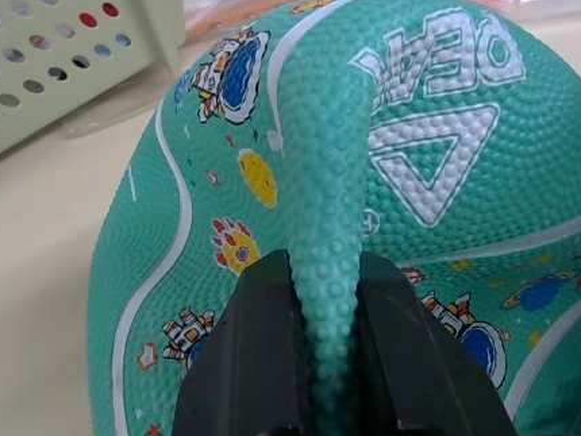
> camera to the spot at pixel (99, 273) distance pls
Roughly 154mm
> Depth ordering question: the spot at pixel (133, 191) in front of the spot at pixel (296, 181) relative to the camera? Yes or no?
No
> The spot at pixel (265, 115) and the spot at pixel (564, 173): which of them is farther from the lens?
The spot at pixel (564, 173)
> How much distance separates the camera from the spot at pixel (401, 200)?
Roughly 102mm
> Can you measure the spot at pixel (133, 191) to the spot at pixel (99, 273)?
Roughly 27mm
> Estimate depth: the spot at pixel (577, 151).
Roughly 118mm
